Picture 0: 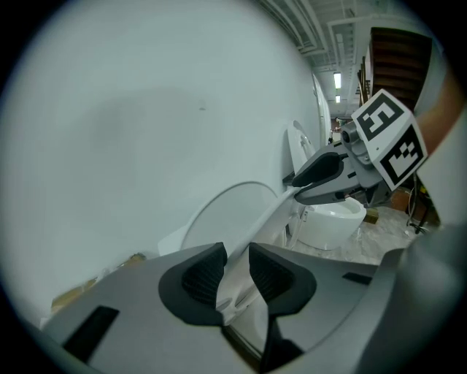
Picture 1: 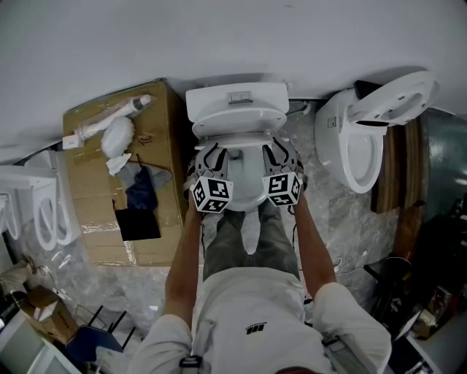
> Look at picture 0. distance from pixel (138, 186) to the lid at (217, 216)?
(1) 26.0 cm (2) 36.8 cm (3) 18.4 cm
1
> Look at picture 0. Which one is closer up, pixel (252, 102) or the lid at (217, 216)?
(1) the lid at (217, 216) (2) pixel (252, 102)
1
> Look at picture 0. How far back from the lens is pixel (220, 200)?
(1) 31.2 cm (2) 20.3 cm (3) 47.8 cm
2
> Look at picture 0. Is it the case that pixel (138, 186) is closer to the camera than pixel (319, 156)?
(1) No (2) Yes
1
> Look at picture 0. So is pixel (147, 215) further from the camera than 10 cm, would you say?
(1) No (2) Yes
2
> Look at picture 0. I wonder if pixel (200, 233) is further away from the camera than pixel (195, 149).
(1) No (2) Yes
1
